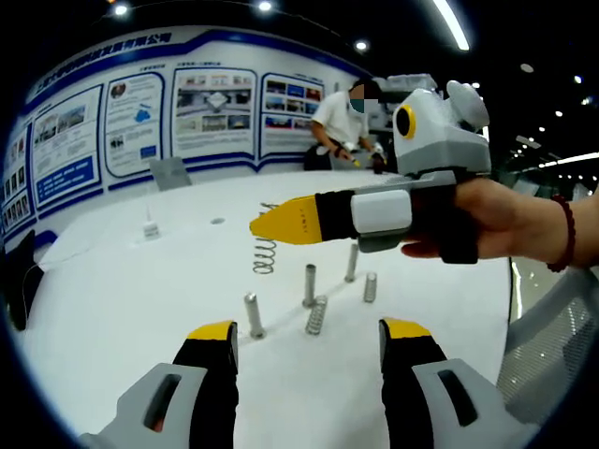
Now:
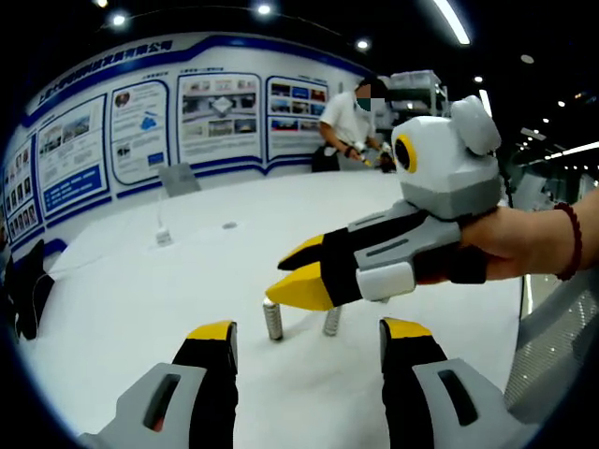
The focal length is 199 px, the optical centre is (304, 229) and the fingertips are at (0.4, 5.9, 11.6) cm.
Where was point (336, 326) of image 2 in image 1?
[320, 324]
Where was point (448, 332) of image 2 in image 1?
[438, 333]
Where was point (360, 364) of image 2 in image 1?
[348, 364]
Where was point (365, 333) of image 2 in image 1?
[350, 332]
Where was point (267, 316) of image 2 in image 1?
[248, 312]
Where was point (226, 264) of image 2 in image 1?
[213, 259]
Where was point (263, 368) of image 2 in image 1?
[249, 365]
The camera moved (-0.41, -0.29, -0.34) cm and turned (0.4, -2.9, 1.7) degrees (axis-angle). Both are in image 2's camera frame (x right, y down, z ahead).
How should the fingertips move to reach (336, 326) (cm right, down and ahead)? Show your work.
Same point in image 1: (320, 324)
Lens distortion: small
Without the rotation = (320, 324) rotated by (-0.4, 2.9, -1.7) degrees = (333, 326)
Disparity in x = 333 − 336 = -3 px, too small to triangulate
Depth ≈ 20.2 cm
Right of the camera ≈ 3.6 cm
Down from the camera ≈ 10.9 cm
Offset = (right, down, depth) − fingertips = (3.6, 10.9, 20.2) − (0.4, 5.9, 11.6) = (3.2, 5.0, 8.6) cm
Between the fingers? no
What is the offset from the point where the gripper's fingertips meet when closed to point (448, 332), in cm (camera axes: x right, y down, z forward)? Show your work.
Same point in image 1: (438, 333)
Lens distortion: too large to triangulate
Depth ≈ 17.0 cm
Right of the camera ≈ 17.6 cm
Down from the camera ≈ 12.6 cm
Offset = (right, down, depth) − fingertips = (17.6, 12.6, 17.0) − (0.4, 5.9, 11.6) = (17.2, 6.7, 5.4) cm
Between the fingers? no
